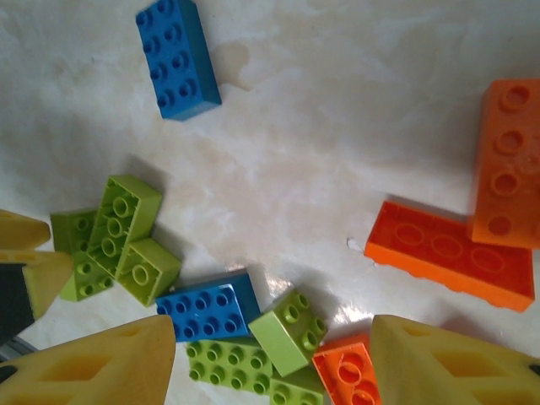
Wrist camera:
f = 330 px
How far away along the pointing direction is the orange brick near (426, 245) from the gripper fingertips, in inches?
About 2.0in.
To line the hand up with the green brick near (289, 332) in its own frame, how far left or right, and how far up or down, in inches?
The alignment correction needed for the green brick near (289, 332) in the gripper frame is 0.4in right and 2.2in down.
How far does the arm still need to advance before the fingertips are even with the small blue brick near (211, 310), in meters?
I'd say 0.084m.
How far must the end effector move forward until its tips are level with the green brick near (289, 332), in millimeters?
About 53mm.
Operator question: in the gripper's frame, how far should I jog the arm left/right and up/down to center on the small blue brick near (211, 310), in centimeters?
The in-plane displacement from the gripper axis to the small blue brick near (211, 310) amounts to 3.6cm left and 7.0cm down.
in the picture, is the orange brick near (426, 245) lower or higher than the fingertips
In the picture, the orange brick near (426, 245) appears higher than the fingertips.
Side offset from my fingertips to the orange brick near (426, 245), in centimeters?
6.7cm right to line up with the orange brick near (426, 245).
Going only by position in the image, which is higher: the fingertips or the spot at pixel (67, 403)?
In the image, the fingertips appear higher than the spot at pixel (67, 403).
